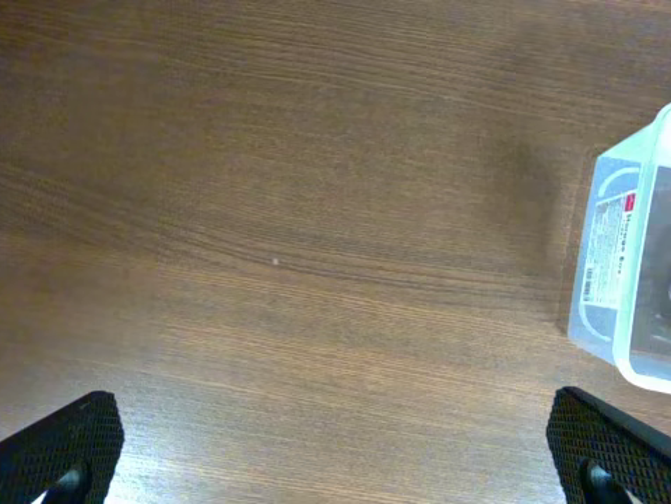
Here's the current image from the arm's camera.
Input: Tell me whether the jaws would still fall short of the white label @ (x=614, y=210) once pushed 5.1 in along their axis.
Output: yes
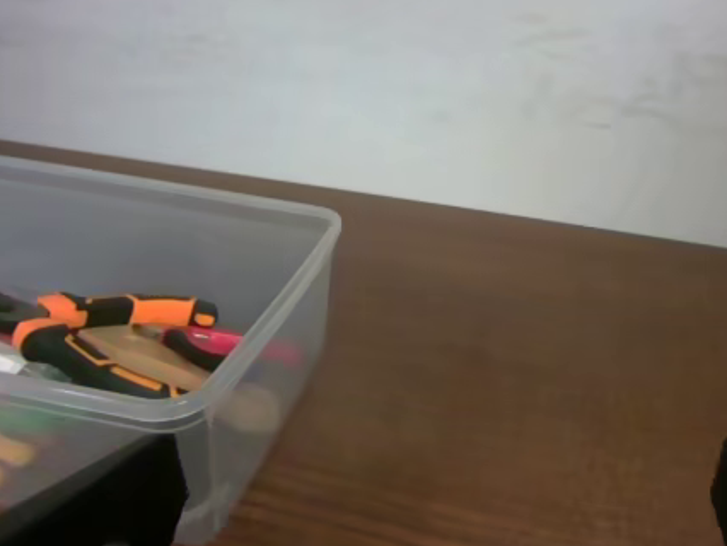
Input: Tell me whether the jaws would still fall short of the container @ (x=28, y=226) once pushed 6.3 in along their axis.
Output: yes
